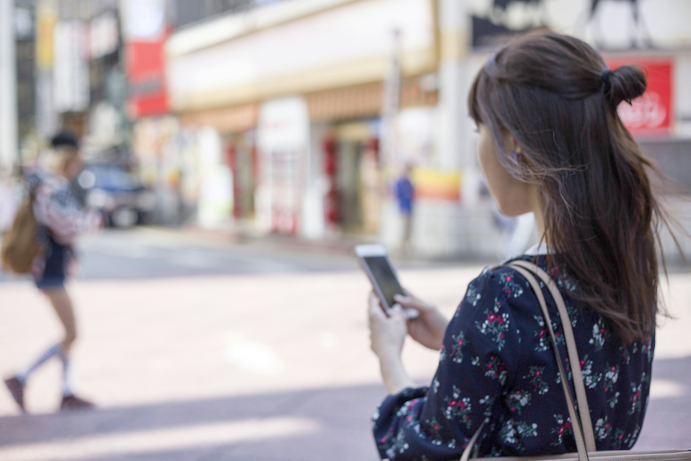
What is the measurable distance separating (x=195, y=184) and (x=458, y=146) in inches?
484

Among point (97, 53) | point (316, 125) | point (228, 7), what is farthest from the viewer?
point (97, 53)

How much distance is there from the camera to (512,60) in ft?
4.27

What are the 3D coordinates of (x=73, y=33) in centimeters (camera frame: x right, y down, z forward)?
(-1394, -1012, 3491)

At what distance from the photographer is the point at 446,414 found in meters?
1.22

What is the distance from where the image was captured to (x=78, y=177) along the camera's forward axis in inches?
877

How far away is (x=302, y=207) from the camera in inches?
709

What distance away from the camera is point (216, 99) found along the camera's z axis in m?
21.1

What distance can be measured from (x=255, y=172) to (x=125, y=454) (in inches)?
707

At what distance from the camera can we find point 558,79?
4.11 ft

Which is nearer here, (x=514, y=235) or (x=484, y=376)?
(x=484, y=376)

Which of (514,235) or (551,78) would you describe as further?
(514,235)

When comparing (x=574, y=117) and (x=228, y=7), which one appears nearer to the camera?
(x=574, y=117)

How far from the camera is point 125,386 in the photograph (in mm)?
4898

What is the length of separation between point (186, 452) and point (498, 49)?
294 cm

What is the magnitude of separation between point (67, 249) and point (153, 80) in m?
21.3

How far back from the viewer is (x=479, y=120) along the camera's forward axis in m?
1.41

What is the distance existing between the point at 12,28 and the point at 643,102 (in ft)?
240

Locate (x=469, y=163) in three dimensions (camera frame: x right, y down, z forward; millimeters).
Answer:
(2415, -1299, 13203)

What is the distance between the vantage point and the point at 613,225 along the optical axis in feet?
4.17

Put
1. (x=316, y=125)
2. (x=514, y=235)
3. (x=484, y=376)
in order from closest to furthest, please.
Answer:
(x=484, y=376)
(x=514, y=235)
(x=316, y=125)

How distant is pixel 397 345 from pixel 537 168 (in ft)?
1.71

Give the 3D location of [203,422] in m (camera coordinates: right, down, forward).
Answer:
(-0.86, 1.15, 4.09)
